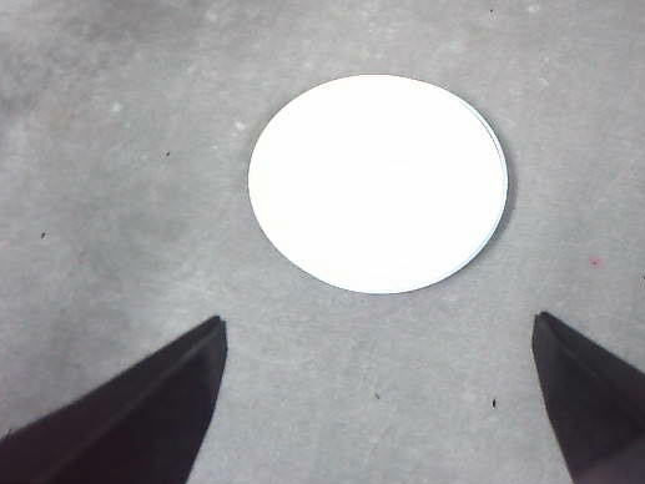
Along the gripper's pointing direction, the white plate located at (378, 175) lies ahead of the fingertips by 35.6 cm.
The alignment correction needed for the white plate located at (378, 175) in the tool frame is 0.1 cm left and 8.5 cm down.
